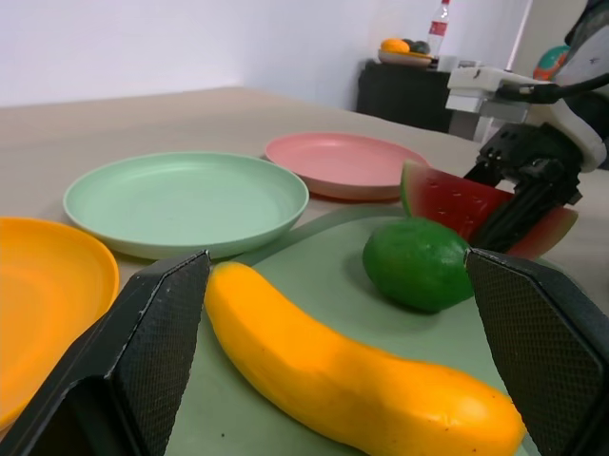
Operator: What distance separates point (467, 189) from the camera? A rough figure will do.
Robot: Roughly 11 in
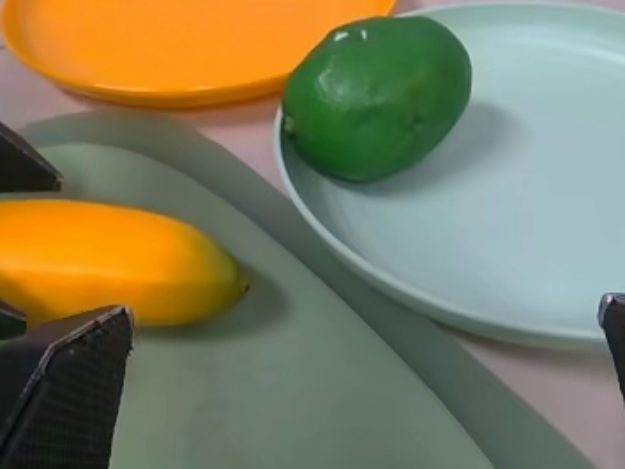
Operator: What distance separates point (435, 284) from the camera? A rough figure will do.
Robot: Roughly 9 in
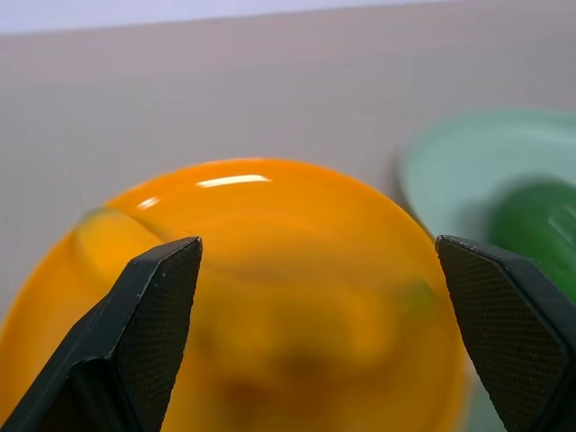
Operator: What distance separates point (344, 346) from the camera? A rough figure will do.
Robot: Roughly 6 in
